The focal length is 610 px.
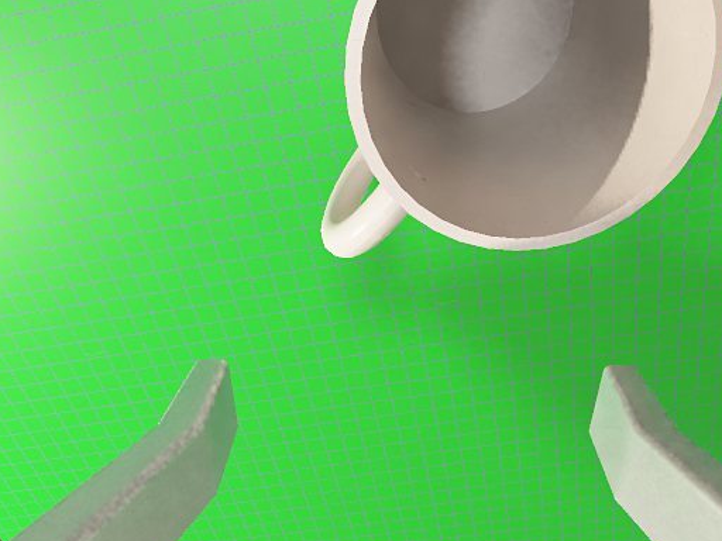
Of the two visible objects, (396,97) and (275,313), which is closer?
(396,97)

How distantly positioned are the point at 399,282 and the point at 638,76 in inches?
5.49

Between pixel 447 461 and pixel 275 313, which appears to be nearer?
pixel 275 313

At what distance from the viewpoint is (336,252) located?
6.36 inches

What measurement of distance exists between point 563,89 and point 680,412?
0.616 feet

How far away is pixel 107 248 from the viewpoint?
0.863 feet

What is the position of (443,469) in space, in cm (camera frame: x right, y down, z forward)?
(4.4, 10.5, 31.9)

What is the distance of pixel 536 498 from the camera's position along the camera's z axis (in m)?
0.326

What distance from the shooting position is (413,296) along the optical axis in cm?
26.7

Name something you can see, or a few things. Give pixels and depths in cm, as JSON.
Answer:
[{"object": "mug", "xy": [528, 81], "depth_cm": 21.5}]

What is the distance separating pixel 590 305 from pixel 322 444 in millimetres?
151

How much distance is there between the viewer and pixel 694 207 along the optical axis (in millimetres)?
239

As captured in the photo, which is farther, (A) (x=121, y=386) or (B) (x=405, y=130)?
(A) (x=121, y=386)

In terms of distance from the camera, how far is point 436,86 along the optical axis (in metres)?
0.218

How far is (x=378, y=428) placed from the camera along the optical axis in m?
0.307

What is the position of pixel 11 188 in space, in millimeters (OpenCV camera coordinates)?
(-140, -33, 252)

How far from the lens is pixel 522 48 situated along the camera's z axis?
210 mm

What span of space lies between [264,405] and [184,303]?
0.066 m
